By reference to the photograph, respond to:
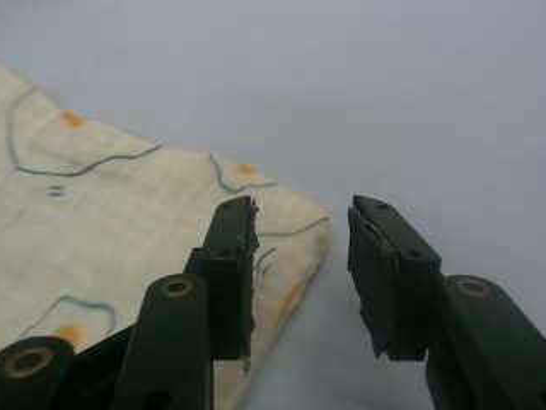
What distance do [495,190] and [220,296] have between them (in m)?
0.110

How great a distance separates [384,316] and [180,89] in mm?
144

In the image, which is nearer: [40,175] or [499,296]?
[499,296]

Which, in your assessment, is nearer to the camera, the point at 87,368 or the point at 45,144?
the point at 87,368

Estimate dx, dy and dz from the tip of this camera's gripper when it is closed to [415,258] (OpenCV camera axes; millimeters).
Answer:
(19, 2, -41)

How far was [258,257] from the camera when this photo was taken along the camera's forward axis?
0.113m

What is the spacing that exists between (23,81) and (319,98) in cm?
15.7

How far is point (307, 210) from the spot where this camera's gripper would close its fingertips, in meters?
0.024

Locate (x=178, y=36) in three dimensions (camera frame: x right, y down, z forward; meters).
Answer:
(-0.051, -0.090, 0.198)

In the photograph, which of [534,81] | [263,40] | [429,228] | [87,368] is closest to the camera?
[87,368]

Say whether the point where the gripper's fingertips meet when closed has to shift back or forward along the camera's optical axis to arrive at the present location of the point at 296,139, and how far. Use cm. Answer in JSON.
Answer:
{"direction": "forward", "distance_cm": 4.2}

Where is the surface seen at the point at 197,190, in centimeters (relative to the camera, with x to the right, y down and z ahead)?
(-3.0, -0.6, 14.6)

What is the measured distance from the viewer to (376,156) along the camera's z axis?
0.145 m

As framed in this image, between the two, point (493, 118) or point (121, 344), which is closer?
point (121, 344)

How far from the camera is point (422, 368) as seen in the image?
4.20 inches

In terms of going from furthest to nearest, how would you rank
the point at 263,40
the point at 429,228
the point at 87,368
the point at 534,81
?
the point at 263,40 > the point at 534,81 > the point at 429,228 > the point at 87,368

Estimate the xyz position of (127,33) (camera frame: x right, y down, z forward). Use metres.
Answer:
(-0.081, -0.096, 0.205)

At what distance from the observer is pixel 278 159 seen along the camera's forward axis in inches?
5.89

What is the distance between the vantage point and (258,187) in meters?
0.143

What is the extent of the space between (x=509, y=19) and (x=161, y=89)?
170mm

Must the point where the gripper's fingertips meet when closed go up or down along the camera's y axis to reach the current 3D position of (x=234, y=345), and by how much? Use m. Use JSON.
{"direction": "down", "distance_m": 0.020}

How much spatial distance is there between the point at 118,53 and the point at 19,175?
82 mm

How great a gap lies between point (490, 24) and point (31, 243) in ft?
0.734

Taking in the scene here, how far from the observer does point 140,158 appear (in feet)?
0.517

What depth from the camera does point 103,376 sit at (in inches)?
2.45

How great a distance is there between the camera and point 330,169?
14.4 cm

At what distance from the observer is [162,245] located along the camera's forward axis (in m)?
0.130
